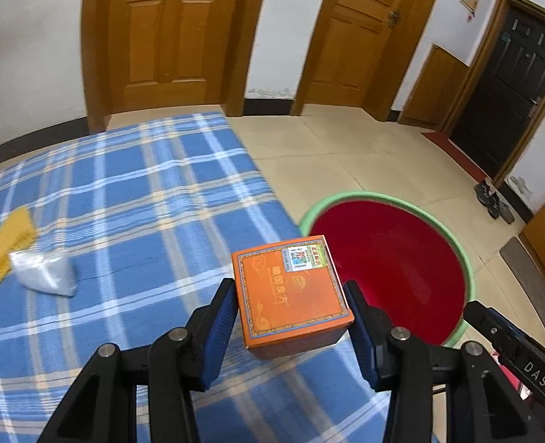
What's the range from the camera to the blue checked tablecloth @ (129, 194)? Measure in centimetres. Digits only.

23.9

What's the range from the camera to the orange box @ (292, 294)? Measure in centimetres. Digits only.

10.0

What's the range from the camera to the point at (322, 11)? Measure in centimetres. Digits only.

113.5

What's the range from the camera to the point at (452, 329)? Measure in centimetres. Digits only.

22.8

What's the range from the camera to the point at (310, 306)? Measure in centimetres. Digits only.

9.6

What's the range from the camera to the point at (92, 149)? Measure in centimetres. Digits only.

27.7

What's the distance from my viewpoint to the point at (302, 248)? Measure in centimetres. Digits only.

11.4

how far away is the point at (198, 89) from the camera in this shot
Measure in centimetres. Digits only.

149.1

